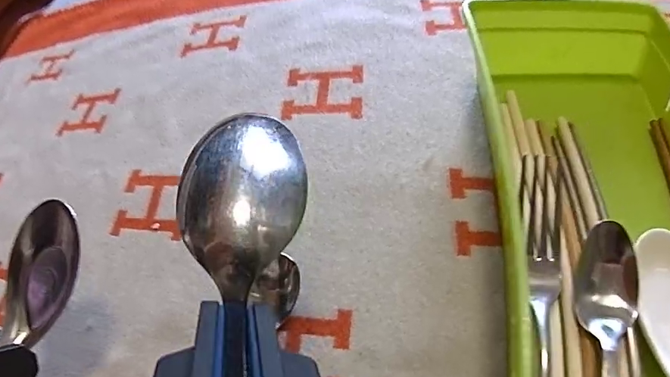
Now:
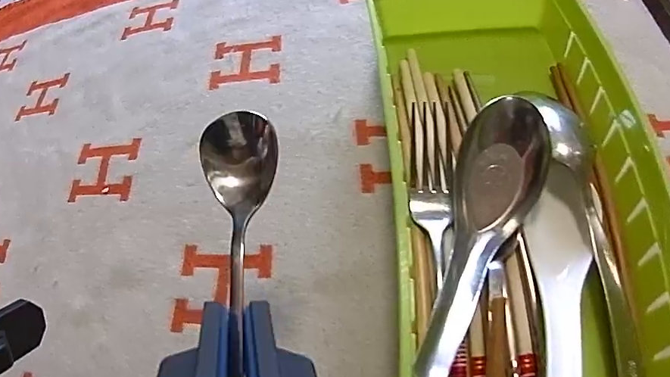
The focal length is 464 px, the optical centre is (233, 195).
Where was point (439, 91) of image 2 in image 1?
[543, 142]
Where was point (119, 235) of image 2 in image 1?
[169, 280]
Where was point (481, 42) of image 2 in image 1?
[580, 88]
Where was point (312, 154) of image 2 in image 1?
[400, 204]
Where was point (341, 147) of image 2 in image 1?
[433, 199]
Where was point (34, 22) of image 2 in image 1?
[84, 31]
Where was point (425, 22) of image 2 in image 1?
[523, 62]
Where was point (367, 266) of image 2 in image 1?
[461, 343]
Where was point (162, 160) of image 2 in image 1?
hidden
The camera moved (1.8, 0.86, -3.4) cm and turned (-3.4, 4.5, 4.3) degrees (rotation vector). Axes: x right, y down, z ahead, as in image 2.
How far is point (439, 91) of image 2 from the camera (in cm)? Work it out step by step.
Same point in image 1: (543, 142)
Lens distortion: too large to triangulate
Estimated depth: about 22.1 cm
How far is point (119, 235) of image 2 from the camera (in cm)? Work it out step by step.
Same point in image 1: (169, 280)
Lens distortion: small
With the camera's turn undone = (169, 280) rotated by (3.4, -4.5, -4.3) degrees = (138, 259)
Parallax in y = 259 - 235 = 24 px
Pixels from centre = 259 - 195 = 64 px
Depth = (focal length * move down - pixels from centre * move ahead) / parallax = (464 * 0.86 - 64 * (-3.4)) / 24 = (399.04 - (-217.6)) / 24 = 616.64 / 24 = 25.7 cm
